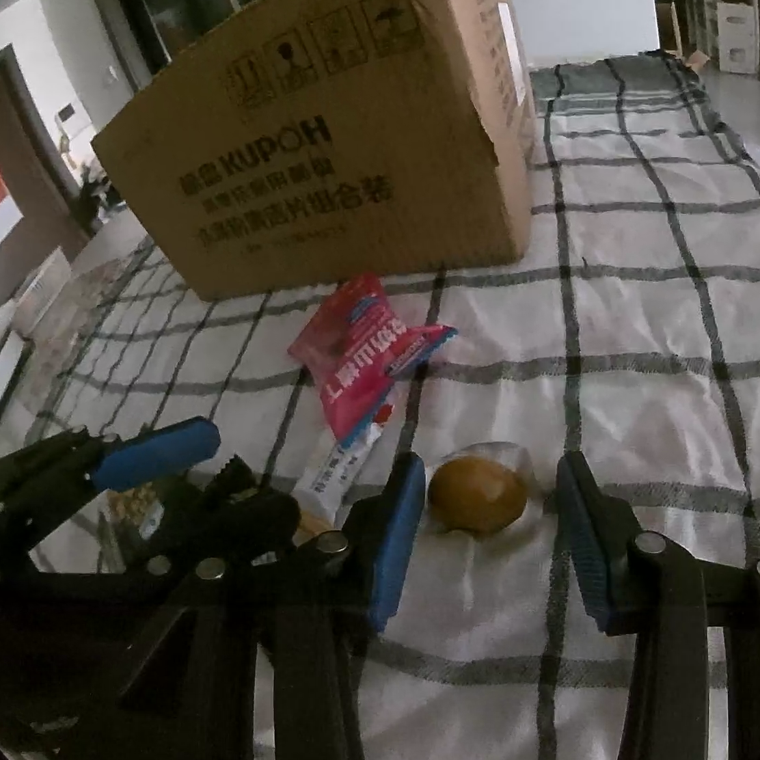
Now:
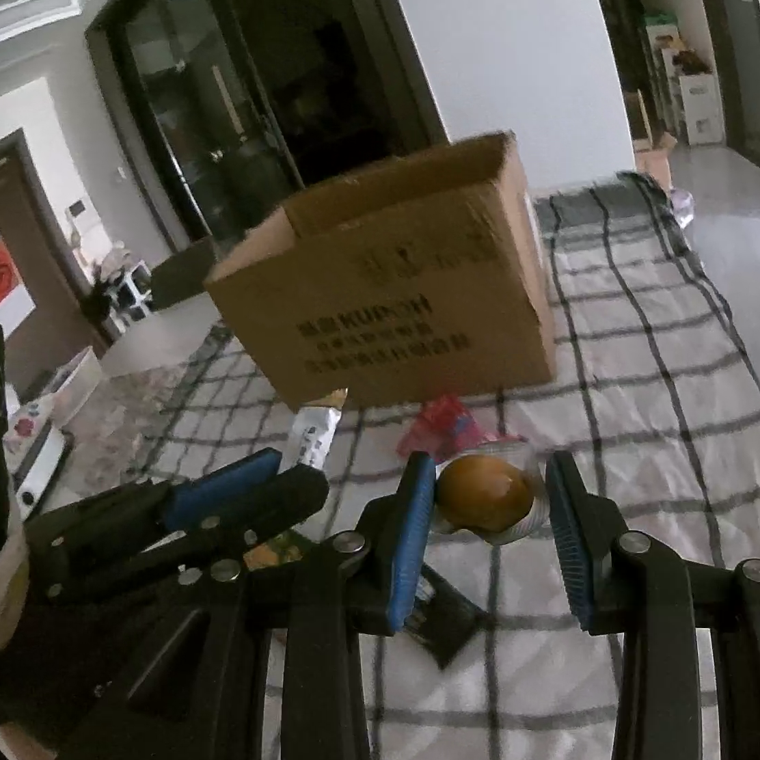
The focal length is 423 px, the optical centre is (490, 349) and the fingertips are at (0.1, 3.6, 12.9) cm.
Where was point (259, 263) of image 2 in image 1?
[134, 103]
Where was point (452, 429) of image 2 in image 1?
[351, 313]
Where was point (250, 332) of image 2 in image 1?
[138, 197]
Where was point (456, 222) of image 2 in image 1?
out of view
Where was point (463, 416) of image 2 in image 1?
[371, 297]
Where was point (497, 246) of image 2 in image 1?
[425, 25]
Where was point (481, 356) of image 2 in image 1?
[410, 214]
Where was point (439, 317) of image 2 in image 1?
[343, 149]
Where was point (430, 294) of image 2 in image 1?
[328, 112]
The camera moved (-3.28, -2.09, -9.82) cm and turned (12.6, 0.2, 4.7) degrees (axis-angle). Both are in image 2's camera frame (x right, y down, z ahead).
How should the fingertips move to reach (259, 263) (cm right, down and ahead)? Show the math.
In image 1: (134, 103)
Lens distortion: too large to triangulate
Estimated depth ≈ 24.0 cm
Right of the camera ≈ -15.0 cm
Down from the camera ≈ -5.6 cm
From the fingertips = (right, down, depth) - fingertips = (-15.0, -5.6, 24.0) - (0.1, 3.6, 12.9) = (-15.1, -9.2, 11.1) cm
Would the fingertips close on that exact spot? no
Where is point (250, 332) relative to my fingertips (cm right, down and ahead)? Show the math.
In image 1: (138, 197)
Lens distortion: too large to triangulate
Estimated depth ≈ 28.3 cm
Right of the camera ≈ -18.2 cm
Down from the camera ≈ -1.3 cm
From the fingertips = (right, down, depth) - fingertips = (-18.2, -1.3, 28.3) - (0.1, 3.6, 12.9) = (-18.3, -4.9, 15.4) cm
Would the fingertips close on that exact spot? no
